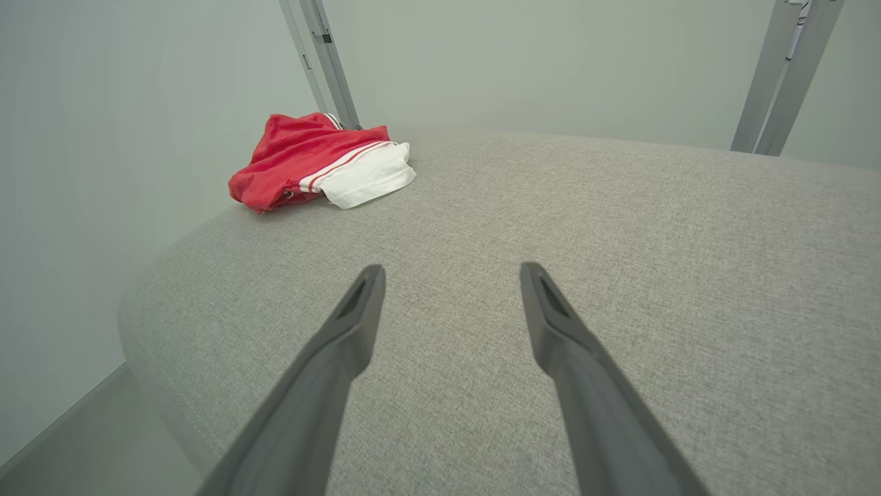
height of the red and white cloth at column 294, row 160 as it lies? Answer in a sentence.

It's 0.065 m tall.

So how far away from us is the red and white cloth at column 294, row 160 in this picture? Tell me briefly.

0.410 m, roughly.

